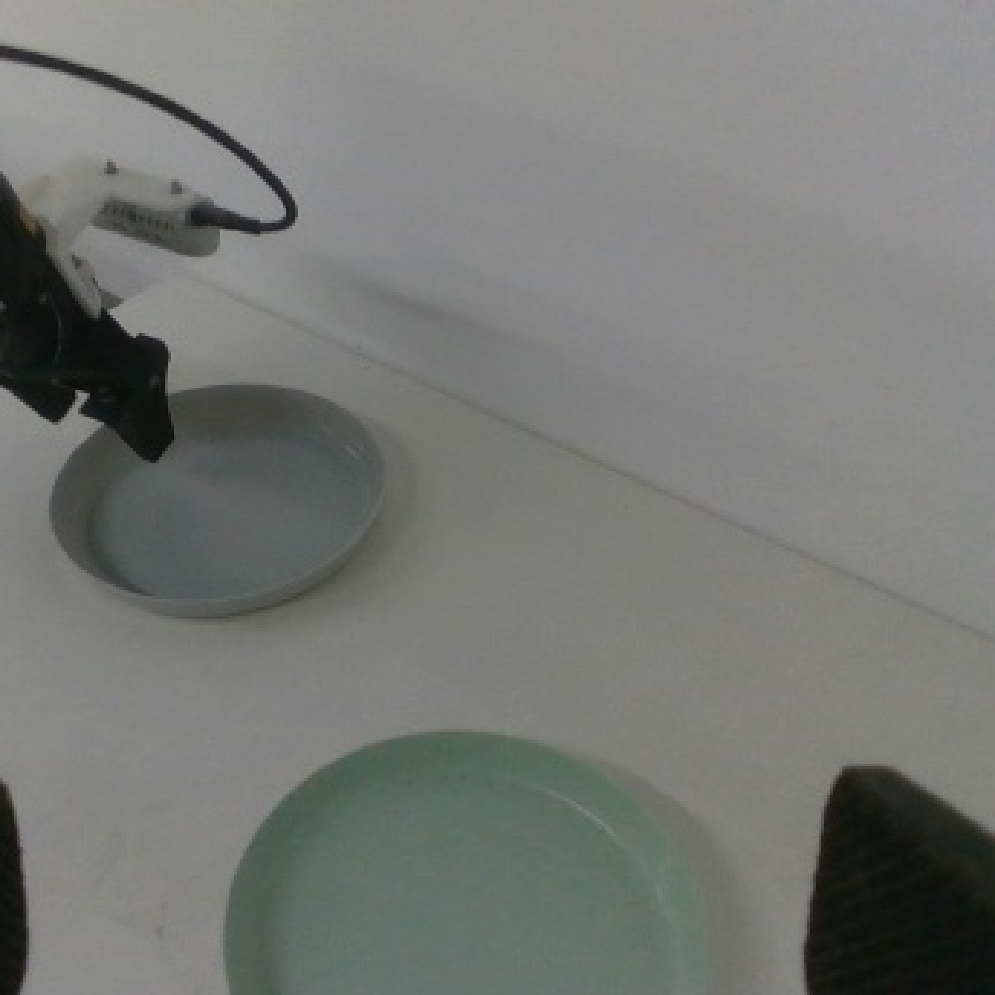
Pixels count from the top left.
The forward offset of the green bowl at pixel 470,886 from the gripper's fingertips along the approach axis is 0.35 m.
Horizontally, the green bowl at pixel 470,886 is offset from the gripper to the right.
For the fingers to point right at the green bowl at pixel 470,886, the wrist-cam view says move down.
